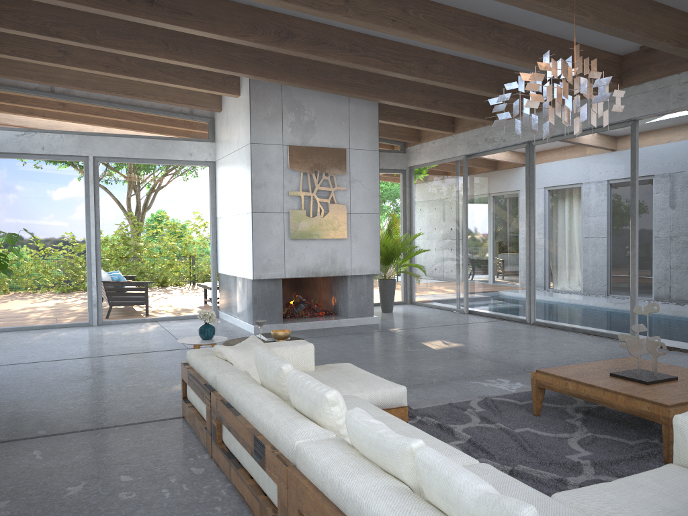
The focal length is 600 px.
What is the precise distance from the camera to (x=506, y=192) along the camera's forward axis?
945cm

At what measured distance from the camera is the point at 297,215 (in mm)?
8608

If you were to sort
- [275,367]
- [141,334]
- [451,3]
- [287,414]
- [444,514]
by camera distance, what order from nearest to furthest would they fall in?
[444,514] → [287,414] → [275,367] → [451,3] → [141,334]

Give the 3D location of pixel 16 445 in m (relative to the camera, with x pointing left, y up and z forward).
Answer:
(2.15, -1.23, 3.91)

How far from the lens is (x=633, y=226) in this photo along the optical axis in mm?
7347

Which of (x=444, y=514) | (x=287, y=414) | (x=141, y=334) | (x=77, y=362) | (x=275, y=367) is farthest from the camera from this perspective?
(x=141, y=334)

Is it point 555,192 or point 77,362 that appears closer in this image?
point 77,362

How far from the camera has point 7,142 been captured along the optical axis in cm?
888

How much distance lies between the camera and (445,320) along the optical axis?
9.56 meters

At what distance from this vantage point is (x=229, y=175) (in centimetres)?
940

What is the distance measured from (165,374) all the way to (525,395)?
343 centimetres

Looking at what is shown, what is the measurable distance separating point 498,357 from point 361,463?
4.72 meters

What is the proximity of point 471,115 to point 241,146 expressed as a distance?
3548mm

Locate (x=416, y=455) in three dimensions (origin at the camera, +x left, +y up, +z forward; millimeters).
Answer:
(-230, -622, 1880)

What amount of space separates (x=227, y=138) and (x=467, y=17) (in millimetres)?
4530

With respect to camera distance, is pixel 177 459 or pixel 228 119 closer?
pixel 177 459

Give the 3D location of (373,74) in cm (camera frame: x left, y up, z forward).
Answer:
(-42, 259, 844)

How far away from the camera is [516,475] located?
3.28 metres

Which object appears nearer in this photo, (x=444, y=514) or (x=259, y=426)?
(x=444, y=514)

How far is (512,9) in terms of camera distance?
6.16 metres

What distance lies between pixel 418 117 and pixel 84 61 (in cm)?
517

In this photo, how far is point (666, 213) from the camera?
11.5m

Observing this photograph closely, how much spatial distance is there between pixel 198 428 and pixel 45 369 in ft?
10.4
